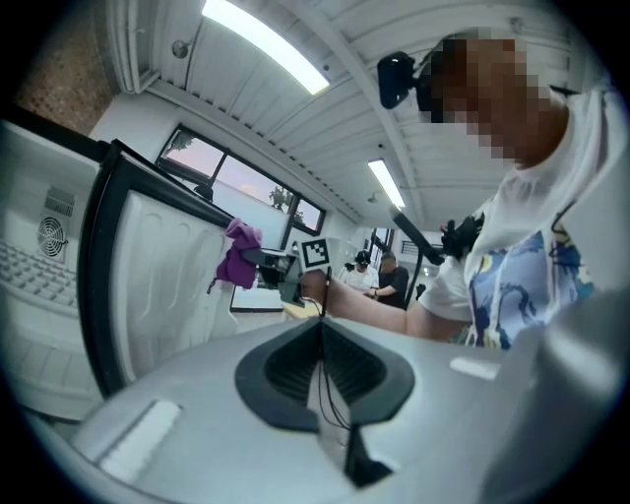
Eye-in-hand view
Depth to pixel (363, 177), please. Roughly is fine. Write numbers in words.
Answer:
Two hundred thirty-five centimetres
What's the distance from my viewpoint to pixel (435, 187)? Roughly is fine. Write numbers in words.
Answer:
One hundred eighty-seven centimetres
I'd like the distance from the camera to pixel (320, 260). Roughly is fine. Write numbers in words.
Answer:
Thirty centimetres
